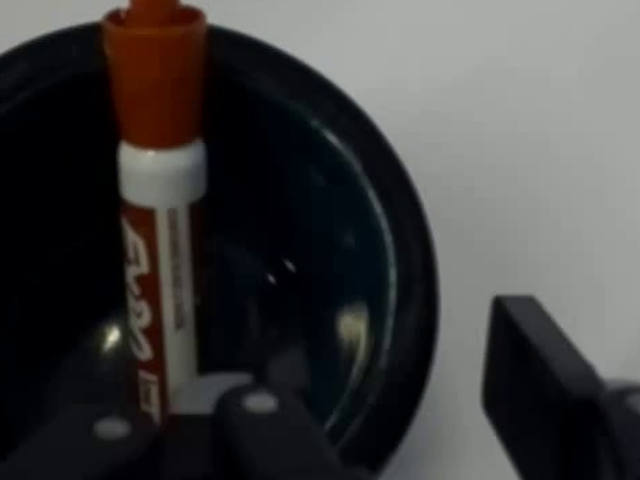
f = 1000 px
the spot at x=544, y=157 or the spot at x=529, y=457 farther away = The spot at x=544, y=157.
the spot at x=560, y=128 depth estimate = 12.1 inches.
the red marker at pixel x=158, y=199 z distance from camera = 6.7 inches.
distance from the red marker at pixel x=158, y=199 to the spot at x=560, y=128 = 6.8 inches.
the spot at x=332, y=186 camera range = 7.6 inches.
